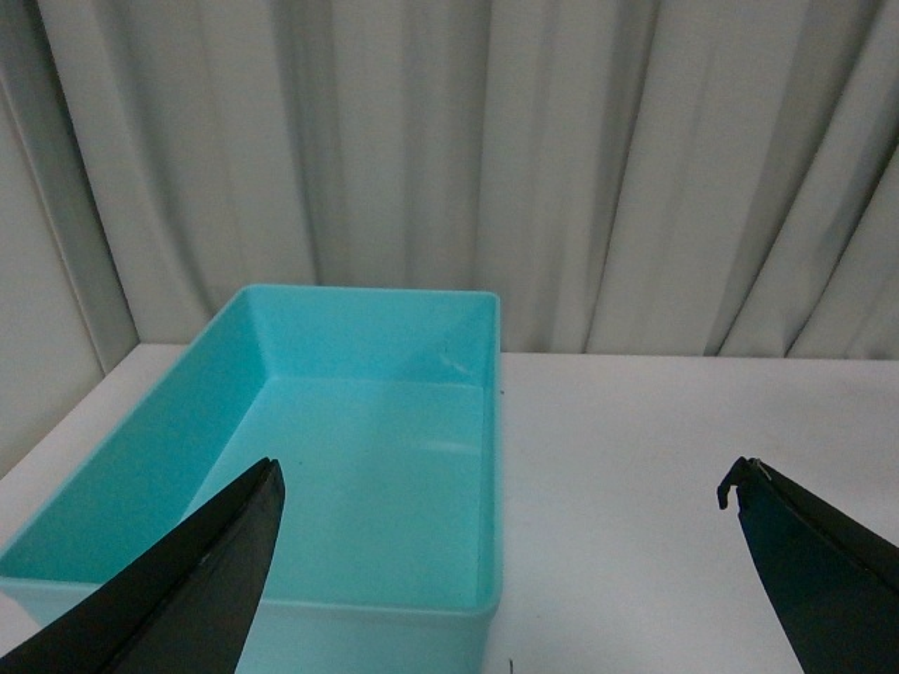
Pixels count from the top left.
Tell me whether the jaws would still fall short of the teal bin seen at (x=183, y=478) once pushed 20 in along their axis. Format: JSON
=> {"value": false}
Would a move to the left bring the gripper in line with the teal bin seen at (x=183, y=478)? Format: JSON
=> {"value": true}
